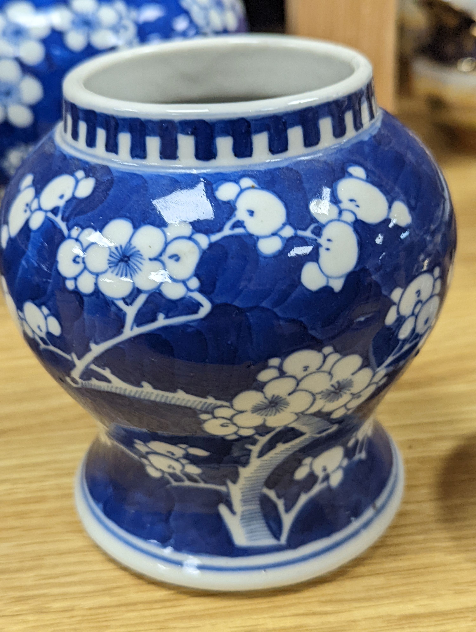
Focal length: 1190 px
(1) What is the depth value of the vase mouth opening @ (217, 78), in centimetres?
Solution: 33 centimetres
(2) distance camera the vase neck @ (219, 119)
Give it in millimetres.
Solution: 262 millimetres
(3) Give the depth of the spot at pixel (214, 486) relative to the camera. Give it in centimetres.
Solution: 30 centimetres
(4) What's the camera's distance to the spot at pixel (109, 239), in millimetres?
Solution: 263 millimetres
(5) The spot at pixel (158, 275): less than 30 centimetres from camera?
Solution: Yep
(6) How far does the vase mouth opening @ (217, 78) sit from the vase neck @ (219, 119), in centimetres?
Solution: 7 centimetres
